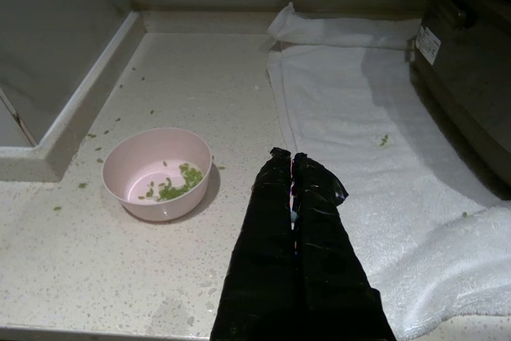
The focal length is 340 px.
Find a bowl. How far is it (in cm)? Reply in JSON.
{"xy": [144, 161], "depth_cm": 41.8}
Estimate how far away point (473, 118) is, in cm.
38.0
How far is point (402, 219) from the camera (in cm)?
37.2
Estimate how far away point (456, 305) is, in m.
0.306
